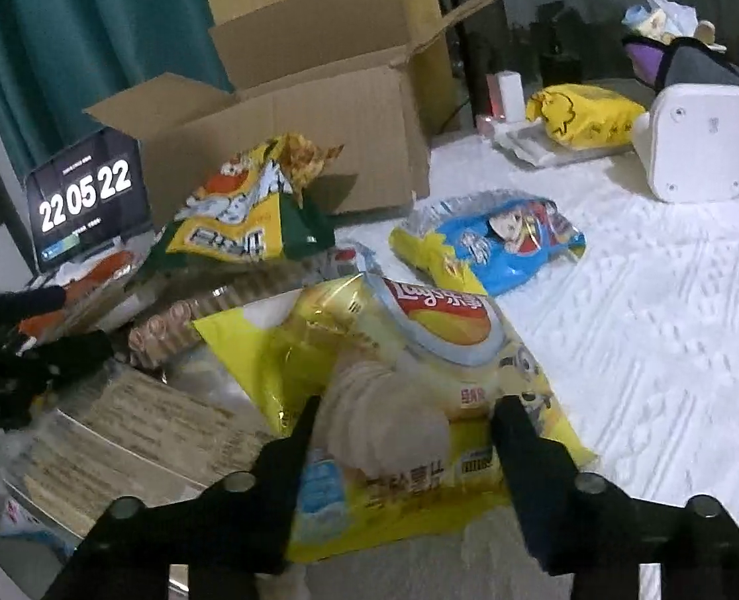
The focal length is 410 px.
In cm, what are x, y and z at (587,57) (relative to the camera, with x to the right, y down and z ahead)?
(37.6, -43.8, 55.7)

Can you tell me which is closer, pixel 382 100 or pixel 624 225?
pixel 624 225

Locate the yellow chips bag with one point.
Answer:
(412,387)

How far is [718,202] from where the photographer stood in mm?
228

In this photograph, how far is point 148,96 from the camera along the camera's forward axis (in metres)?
0.422

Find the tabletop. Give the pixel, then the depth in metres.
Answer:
(716, 361), 0.142 metres

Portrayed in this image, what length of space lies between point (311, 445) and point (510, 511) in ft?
0.288

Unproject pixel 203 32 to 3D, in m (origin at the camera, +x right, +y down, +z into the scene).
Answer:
(-0.268, -0.407, 0.494)

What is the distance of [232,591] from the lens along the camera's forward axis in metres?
0.052

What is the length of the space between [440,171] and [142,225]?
0.415m

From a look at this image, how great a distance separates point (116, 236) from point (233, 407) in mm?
459

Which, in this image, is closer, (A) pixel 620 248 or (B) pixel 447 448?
(B) pixel 447 448

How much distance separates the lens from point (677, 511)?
0.059 metres

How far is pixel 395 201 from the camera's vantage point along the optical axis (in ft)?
1.038

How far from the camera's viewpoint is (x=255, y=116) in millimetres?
311

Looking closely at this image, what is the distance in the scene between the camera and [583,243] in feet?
0.707

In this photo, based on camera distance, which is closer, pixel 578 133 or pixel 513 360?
pixel 513 360

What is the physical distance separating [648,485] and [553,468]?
8.3 centimetres

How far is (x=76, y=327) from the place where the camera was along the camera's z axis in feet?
0.608

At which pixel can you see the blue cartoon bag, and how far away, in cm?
(498, 242), 21.9 cm
